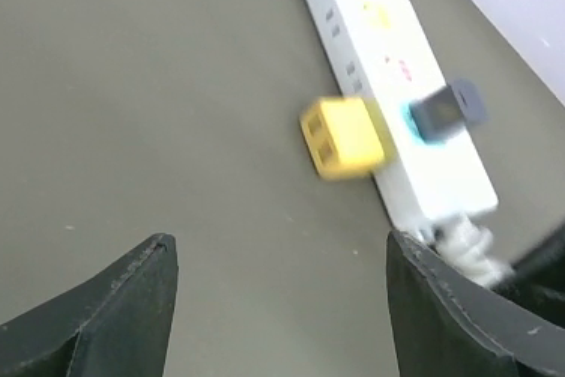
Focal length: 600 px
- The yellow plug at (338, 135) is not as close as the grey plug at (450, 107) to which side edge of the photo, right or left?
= right
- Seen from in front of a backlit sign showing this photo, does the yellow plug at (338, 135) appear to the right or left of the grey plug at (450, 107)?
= left
